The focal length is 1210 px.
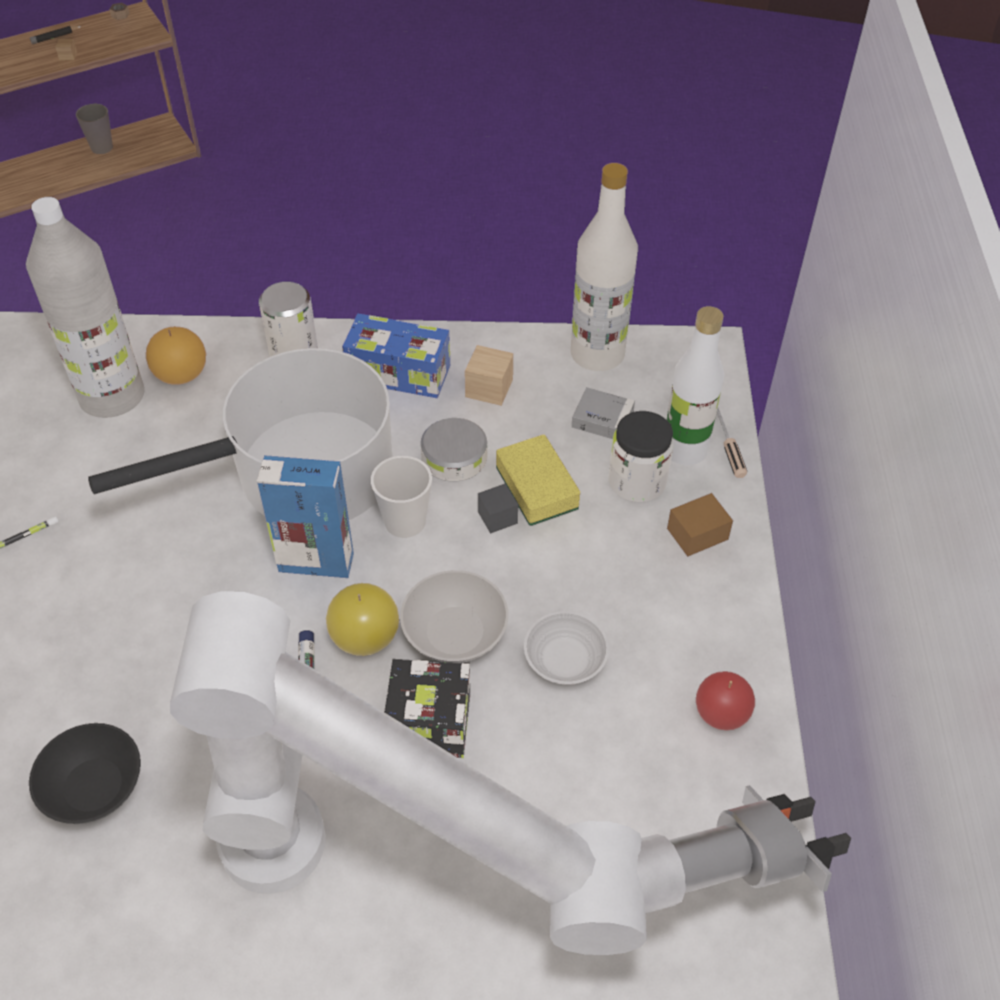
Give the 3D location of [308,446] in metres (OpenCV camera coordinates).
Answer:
(-0.248, -0.069, 1.573)

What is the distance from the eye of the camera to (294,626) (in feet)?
4.609

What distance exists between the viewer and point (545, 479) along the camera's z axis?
4.918ft

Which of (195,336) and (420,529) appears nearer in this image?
(420,529)

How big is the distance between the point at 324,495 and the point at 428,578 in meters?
0.164

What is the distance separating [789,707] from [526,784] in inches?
12.06

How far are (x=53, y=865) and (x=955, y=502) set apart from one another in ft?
3.076

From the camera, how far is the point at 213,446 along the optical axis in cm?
142.0

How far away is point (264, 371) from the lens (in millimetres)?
1523

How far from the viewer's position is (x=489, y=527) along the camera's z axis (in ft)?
4.867

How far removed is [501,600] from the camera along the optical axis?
4.552 feet

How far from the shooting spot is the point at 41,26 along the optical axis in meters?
3.529

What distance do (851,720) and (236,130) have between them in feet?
8.117

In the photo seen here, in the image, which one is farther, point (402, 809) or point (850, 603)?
point (850, 603)

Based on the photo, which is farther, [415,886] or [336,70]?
[336,70]

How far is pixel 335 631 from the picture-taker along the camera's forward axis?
1337mm

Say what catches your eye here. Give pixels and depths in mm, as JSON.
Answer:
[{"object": "sponge", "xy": [537, 479], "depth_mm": 1499}, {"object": "box", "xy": [402, 353], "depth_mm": 1590}]

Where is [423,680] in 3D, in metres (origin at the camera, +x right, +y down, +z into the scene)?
(-0.081, 0.191, 1.284)
